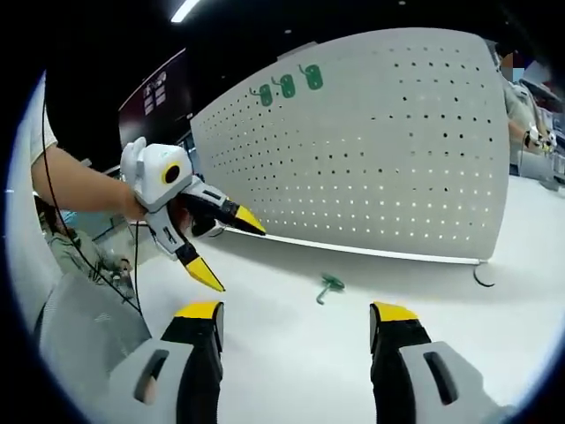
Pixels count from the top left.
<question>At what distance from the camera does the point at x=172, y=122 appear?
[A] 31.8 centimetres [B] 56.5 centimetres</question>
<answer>[B]</answer>
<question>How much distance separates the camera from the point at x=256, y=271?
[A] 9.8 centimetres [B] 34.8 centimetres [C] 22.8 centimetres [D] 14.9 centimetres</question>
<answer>[B]</answer>
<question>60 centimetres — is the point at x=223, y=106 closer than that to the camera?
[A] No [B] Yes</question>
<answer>[B]</answer>
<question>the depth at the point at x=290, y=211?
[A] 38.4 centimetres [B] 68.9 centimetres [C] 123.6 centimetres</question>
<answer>[A]</answer>
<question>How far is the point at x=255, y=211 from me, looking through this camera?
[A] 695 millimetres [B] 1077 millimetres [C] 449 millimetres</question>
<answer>[C]</answer>
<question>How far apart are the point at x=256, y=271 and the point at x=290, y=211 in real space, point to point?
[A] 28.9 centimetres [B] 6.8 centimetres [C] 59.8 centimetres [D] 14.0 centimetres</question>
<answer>[D]</answer>
